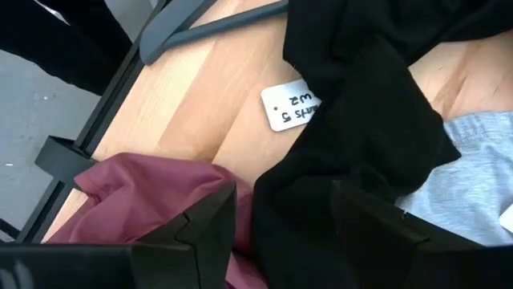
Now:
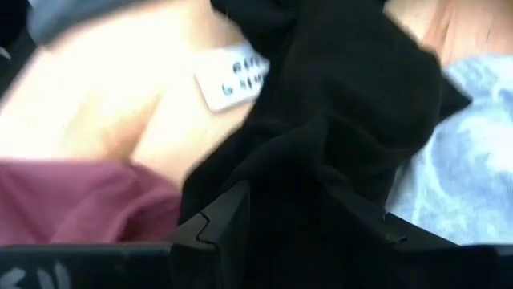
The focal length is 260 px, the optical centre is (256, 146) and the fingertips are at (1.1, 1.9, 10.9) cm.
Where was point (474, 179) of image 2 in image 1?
[454, 205]
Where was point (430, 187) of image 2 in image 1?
[422, 206]
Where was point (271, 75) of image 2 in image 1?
[318, 114]
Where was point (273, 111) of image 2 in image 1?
[314, 144]
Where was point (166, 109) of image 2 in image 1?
[239, 126]
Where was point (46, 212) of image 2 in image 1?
[163, 196]
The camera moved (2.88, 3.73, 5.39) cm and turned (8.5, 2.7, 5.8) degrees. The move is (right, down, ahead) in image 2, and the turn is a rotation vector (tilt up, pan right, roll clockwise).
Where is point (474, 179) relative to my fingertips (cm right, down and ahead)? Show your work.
In image 1: (454, 205)
Lens distortion: small
With the camera's turn undone = (454, 205) rotated by (-8.5, -2.7, -5.8) degrees = (449, 224)
Parallax in y = 224 - 179 = 45 px
Pixels from centre = 224 - 146 = 78 px
Depth = (focal length · move down - pixels from centre · move ahead) / parallax = (260 · 3.73 - 78 · 5.39) / 45 = (969.8 - 420.42) / 45 = 549.38 / 45 = 12.2 cm
Right of the camera ≈ 10.4 cm
Down from the camera ≈ 1.6 cm
Offset = (right, down, depth) - fingertips = (10.4, 1.6, 12.2) - (1.1, 1.9, 10.9) = (9.3, -0.3, 1.3) cm
Would closing now pinch that exact spot? no
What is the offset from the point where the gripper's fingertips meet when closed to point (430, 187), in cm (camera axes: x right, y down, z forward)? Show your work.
In image 1: (422, 206)
Lens distortion: small
With the camera's turn undone = (422, 206) rotated by (-8.5, -2.7, -5.8) degrees = (419, 229)
Parallax in y = 229 - 187 = 42 px
Pixels from centre = 229 - 146 = 83 px
Depth = (focal length · move down - pixels from centre · move ahead) / parallax = (260 · 3.73 - 83 · 5.39) / 42 = (969.8 - 447.37) / 42 = 522.43 / 42 = 12.4 cm
Right of the camera = (x - centre x) · depth / focal length = (430 - 256) · 12.4 / 260 = 8.3 cm
Down from the camera = (y - centre y) · depth / focal length = (187 - 146) · 12.4 / 260 = 2.0 cm
Offset = (right, down, depth) - fingertips = (8.3, 2.0, 12.4) - (1.1, 1.9, 10.9) = (7.2, 0.1, 1.5) cm
Would closing now pinch that exact spot? no
